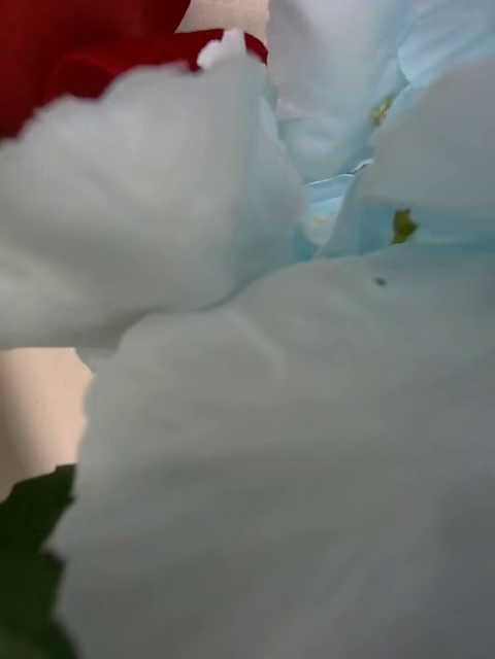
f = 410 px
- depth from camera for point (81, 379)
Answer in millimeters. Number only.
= 119
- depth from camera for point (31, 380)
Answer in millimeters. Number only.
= 120
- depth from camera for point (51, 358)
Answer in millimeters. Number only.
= 117
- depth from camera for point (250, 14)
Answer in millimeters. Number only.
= 89
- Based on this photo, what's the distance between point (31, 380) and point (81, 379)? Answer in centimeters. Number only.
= 1.6
